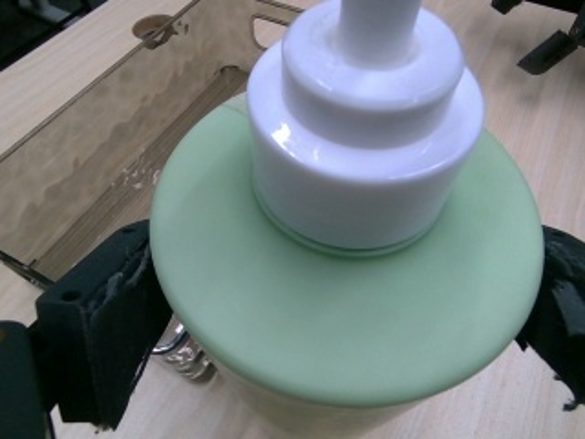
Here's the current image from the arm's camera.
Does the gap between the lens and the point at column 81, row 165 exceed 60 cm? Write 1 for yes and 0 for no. 0
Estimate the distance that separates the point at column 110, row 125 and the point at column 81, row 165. 3.5 cm.
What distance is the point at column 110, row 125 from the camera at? 28.8 cm.
